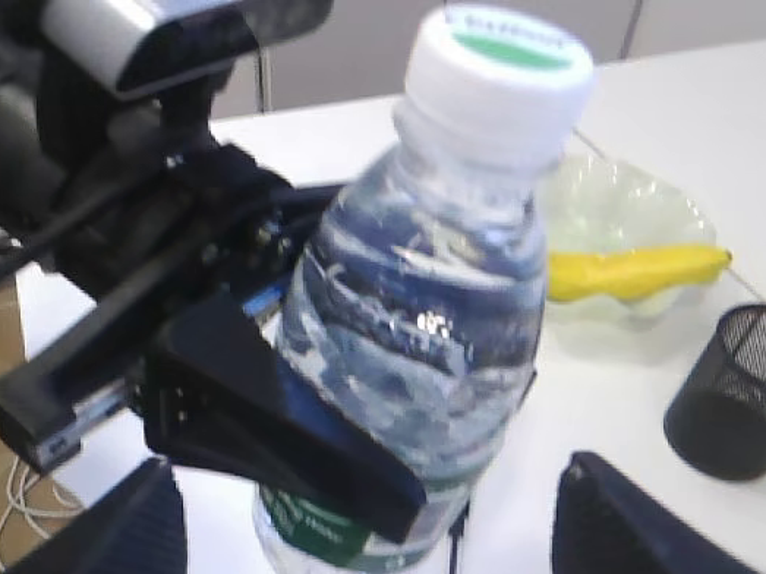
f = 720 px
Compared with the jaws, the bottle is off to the right.
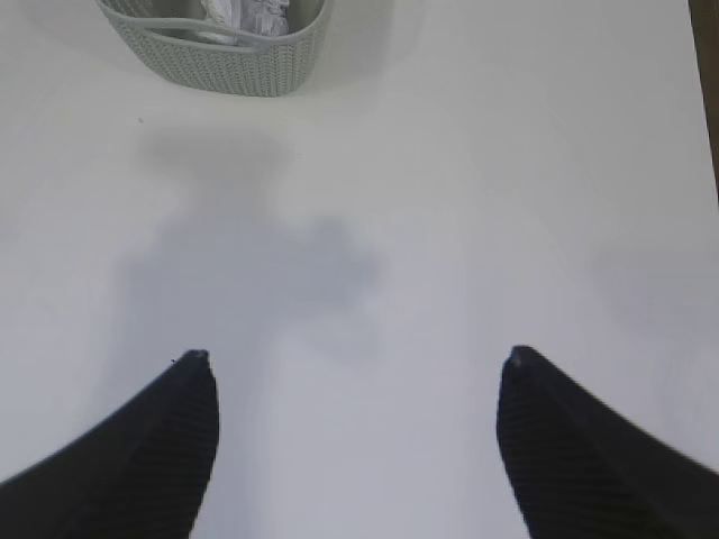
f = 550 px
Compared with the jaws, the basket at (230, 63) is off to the left.
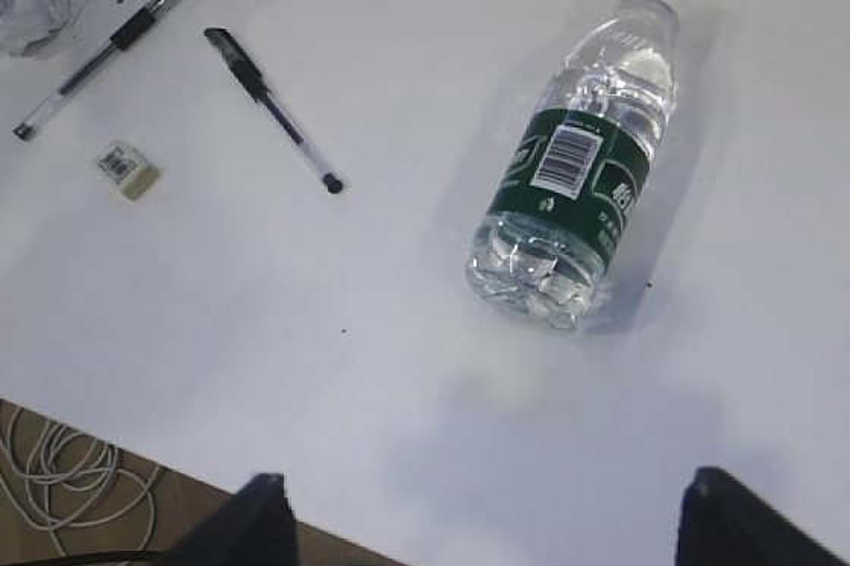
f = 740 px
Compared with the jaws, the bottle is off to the right.
